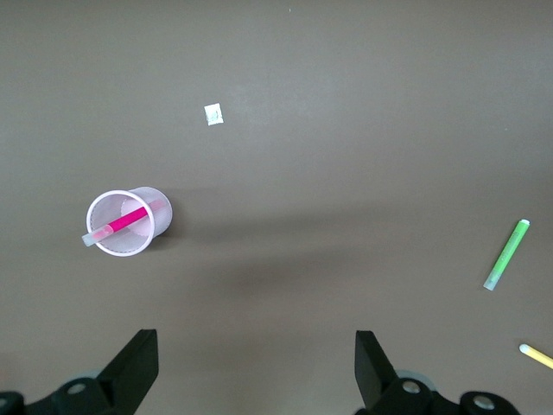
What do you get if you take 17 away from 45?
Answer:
Taking 17 away from 45 leaves 28.
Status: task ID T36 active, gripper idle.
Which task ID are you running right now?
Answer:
The active task ID is T36.
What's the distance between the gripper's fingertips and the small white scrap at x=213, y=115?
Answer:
41.7 centimetres.
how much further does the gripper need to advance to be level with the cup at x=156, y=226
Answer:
31.0 centimetres.
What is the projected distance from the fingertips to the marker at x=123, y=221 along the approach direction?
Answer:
30.1 centimetres.
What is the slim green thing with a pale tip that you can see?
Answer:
a green marker
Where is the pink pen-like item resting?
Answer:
in the cup
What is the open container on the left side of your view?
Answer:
cup
